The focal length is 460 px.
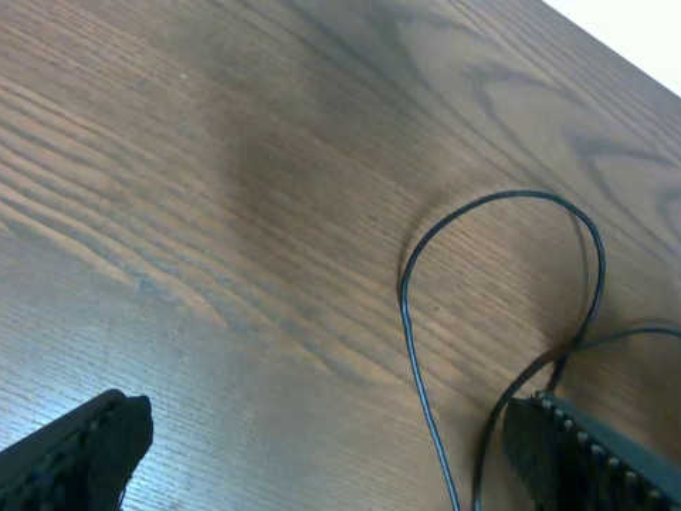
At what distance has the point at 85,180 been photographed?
274 mm

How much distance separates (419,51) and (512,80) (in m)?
0.08

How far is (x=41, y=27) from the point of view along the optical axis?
276mm

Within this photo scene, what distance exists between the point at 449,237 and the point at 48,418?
282 millimetres

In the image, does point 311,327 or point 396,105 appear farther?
point 396,105

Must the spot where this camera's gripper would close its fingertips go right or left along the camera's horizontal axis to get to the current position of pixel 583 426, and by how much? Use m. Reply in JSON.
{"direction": "right", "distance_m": 0.042}

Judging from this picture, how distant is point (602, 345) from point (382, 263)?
0.20 m

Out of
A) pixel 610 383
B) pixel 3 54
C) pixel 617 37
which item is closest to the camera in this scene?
pixel 3 54

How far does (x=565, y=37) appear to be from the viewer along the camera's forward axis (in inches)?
15.57

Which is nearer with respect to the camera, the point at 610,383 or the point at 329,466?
the point at 329,466

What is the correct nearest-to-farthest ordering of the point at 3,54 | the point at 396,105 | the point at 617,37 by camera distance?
1. the point at 3,54
2. the point at 396,105
3. the point at 617,37

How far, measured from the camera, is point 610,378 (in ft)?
1.23

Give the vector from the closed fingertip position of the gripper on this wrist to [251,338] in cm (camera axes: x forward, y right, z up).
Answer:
(19.9, -5.4, -1.9)

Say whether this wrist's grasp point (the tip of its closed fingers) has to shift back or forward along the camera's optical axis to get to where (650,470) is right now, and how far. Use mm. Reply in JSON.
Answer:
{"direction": "back", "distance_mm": 32}

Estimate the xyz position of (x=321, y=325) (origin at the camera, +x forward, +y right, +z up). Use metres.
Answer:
(0.308, -0.013, -0.047)

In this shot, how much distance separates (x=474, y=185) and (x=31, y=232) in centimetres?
30.0

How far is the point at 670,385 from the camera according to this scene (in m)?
0.39

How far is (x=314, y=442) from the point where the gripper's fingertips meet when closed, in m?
0.22

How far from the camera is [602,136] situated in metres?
0.40

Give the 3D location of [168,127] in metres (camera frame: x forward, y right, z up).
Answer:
(0.292, -0.111, 0.082)

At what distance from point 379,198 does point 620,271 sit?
22.1 cm

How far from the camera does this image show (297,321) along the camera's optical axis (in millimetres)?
304

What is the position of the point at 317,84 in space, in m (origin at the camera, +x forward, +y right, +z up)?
(0.325, -0.017, 0.121)

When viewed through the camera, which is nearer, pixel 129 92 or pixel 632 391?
pixel 129 92

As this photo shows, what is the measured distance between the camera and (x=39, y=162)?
0.27 metres

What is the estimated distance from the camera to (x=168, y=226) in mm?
286

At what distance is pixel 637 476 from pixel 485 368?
29.1cm
